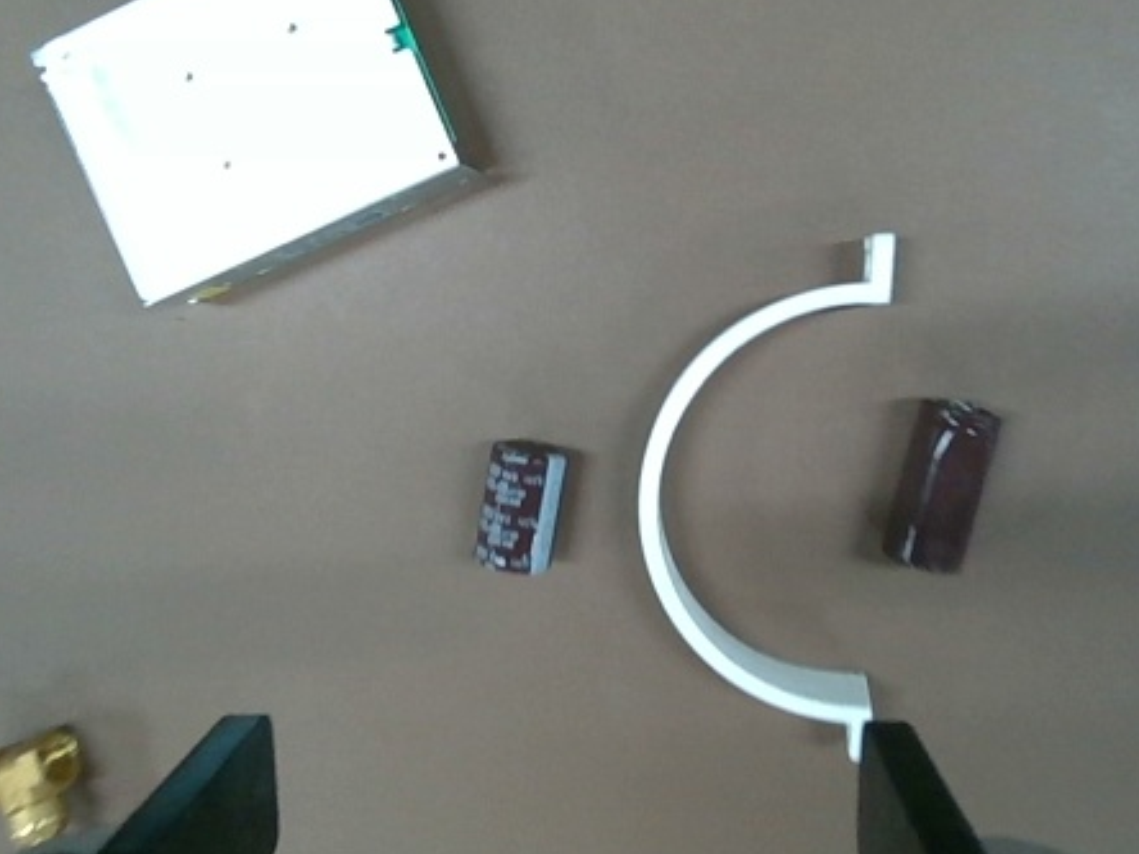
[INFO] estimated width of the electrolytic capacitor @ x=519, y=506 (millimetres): 28
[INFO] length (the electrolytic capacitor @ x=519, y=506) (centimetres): 5
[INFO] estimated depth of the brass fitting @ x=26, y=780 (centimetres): 41
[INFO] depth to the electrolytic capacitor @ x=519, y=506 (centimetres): 37
